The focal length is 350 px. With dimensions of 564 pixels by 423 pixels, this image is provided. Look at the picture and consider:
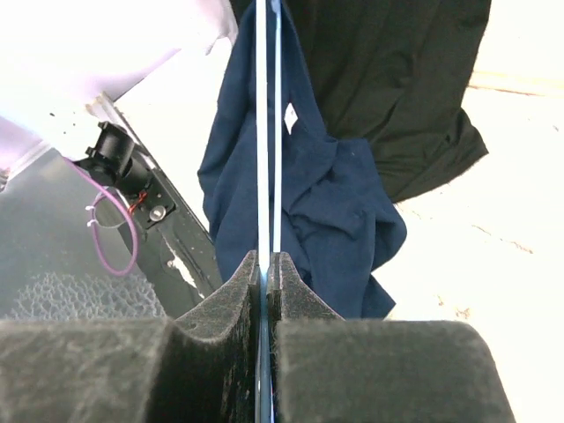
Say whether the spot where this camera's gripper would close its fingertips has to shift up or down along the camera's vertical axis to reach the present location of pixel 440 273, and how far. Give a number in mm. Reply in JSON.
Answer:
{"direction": "down", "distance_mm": 65}

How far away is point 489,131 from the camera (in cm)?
53.7

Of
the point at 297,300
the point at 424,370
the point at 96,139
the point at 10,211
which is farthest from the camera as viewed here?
the point at 10,211

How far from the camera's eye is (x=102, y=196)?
667mm

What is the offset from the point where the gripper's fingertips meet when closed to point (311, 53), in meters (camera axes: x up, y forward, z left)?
(0.233, 0.315, -0.044)

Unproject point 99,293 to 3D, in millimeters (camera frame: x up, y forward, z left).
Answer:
(-139, 592, 318)

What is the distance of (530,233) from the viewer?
46.7 centimetres

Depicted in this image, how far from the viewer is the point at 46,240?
66.9 cm

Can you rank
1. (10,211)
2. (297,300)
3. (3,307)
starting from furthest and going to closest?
1. (10,211)
2. (3,307)
3. (297,300)

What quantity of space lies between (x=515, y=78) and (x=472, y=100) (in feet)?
0.230

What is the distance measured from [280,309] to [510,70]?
0.668 metres

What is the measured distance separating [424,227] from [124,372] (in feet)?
1.712

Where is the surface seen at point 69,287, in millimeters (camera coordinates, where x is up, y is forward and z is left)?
(-133, 613, 383)

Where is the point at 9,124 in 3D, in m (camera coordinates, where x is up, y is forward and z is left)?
(0.186, 0.720, 0.576)

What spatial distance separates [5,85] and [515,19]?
31.32 inches

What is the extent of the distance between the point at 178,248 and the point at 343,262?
11.40 inches

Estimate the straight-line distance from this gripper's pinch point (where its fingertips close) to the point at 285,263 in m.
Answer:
0.026

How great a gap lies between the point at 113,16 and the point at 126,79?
0.141 meters

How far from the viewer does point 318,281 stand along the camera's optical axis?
0.454m

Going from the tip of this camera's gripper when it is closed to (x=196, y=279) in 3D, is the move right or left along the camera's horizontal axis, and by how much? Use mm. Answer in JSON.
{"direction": "left", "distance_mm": 134}

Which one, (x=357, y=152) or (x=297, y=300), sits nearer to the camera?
(x=297, y=300)

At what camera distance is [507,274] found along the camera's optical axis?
45.4cm

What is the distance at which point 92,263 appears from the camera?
24.40 inches

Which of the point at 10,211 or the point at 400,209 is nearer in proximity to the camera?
the point at 400,209

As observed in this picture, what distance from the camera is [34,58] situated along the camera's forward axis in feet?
2.195

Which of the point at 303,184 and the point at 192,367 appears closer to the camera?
the point at 192,367

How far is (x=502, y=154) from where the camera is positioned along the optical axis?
0.518m
